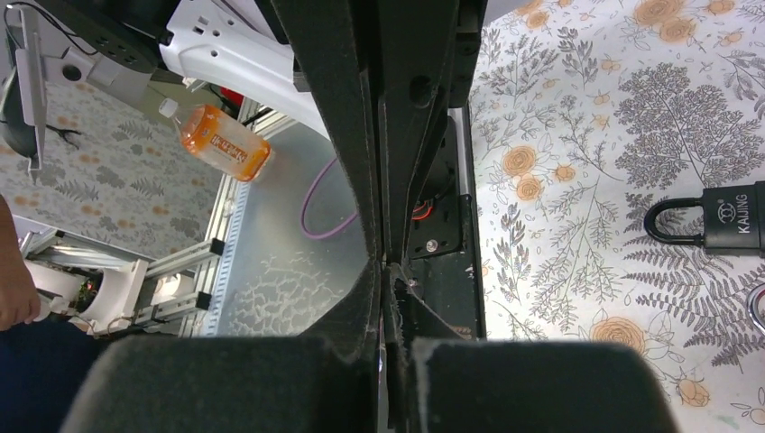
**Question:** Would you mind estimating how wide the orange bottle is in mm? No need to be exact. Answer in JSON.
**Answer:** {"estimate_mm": 93}

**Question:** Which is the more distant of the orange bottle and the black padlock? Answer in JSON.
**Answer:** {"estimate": "orange bottle"}

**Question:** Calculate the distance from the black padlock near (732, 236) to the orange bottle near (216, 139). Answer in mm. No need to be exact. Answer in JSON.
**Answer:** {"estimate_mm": 717}

